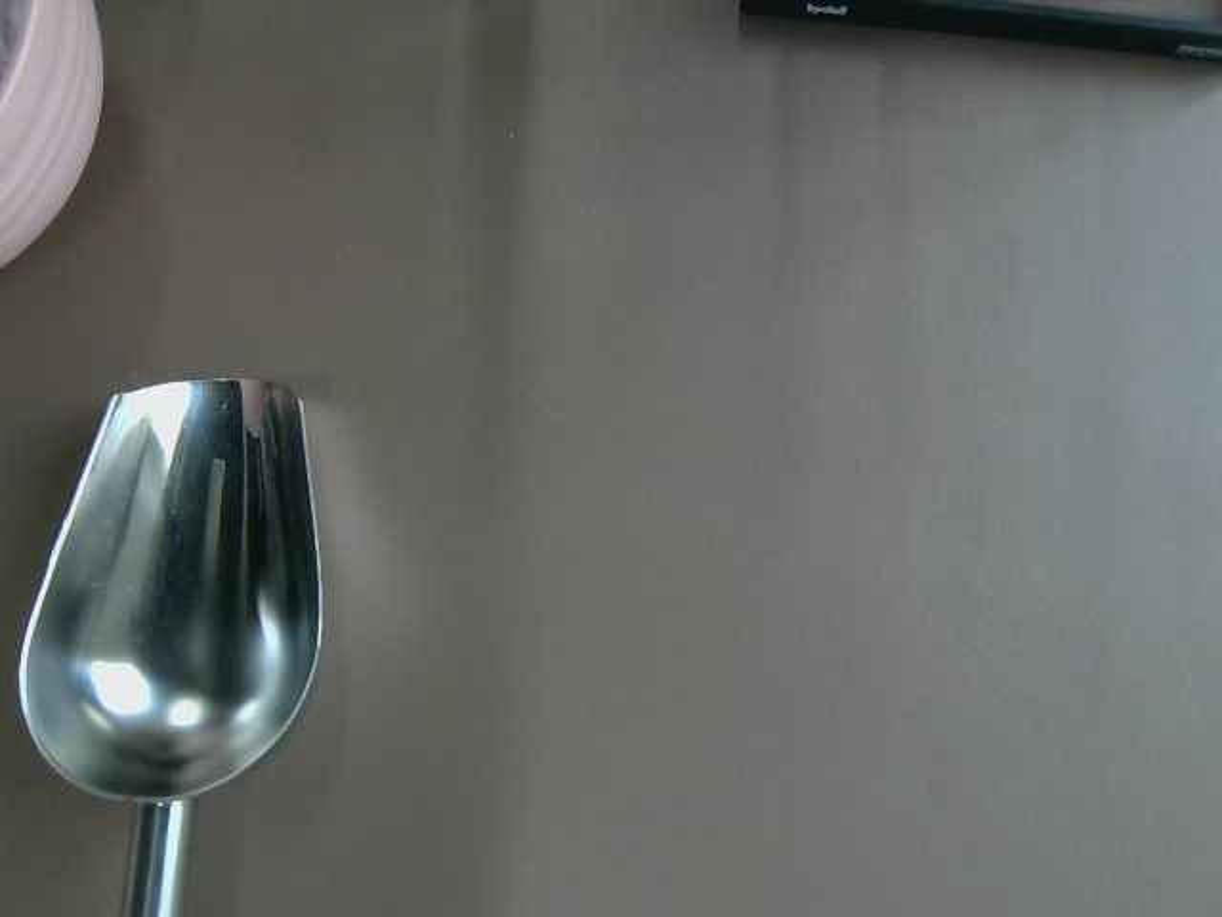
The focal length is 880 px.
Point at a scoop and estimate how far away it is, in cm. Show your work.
Location: (172, 595)
Edges: (38, 597), (312, 685)
Size in the image = sqrt((312 - 38)^2 + (685 - 597)^2) = 288 px
Actual size: about 9.5 cm
Depth = focal length * actual size / size in the image = 880 * 9.5 / 288 = 29.0 cm
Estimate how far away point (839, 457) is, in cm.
32.9
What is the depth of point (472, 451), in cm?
33.0
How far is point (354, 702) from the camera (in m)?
0.321
